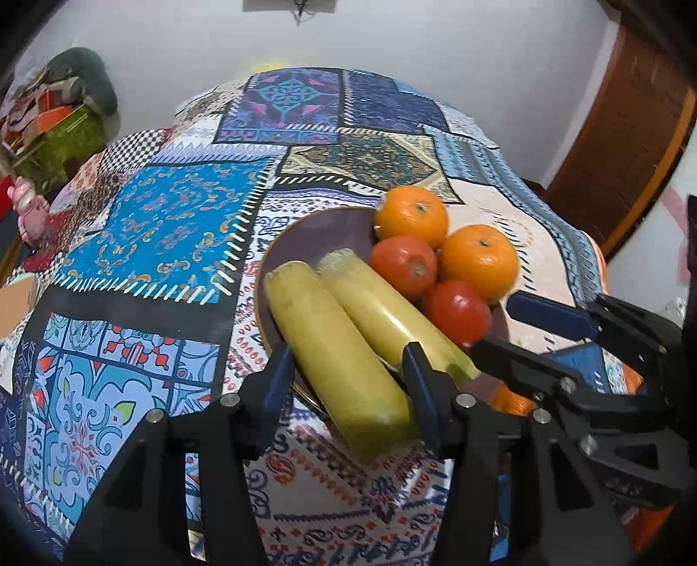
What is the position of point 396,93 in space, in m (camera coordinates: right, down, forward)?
(0.101, -0.407, 0.470)

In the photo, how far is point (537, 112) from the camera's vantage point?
1196mm

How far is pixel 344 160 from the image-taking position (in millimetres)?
344

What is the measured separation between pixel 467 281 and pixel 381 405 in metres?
0.125

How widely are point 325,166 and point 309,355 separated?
277mm

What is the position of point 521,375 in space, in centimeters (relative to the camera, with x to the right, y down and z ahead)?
(6.9, 3.8, 8.6)

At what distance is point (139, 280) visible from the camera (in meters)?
0.162

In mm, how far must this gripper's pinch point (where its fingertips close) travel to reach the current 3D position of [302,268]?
51

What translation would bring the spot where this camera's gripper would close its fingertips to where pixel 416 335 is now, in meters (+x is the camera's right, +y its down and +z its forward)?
(0.036, -0.005, 0.010)

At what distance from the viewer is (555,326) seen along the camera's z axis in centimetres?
11.4

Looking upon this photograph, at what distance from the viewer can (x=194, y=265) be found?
0.586ft

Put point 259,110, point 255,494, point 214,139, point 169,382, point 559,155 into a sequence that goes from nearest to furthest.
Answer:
point 255,494, point 169,382, point 214,139, point 259,110, point 559,155

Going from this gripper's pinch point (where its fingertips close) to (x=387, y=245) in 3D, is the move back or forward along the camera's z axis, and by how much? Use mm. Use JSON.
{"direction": "forward", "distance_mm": 41}

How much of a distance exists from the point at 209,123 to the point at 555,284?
0.532m

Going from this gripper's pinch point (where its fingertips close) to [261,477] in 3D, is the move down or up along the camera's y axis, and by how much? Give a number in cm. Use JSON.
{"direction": "down", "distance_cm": 6.6}

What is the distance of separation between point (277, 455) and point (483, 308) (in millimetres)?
152

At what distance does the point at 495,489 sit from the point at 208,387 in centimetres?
14.7

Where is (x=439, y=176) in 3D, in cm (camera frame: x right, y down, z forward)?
(13.5, -15.8, 36.5)

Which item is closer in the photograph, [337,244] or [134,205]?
[337,244]

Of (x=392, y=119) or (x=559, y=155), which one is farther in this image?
(x=559, y=155)

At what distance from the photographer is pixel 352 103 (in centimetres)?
40.6

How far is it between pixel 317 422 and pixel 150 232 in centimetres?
21.3

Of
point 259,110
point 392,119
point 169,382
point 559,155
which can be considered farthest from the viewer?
point 559,155

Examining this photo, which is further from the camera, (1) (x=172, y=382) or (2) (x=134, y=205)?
(2) (x=134, y=205)

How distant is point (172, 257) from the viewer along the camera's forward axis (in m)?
0.179

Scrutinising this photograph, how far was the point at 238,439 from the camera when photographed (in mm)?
59

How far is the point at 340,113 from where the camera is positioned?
396 millimetres
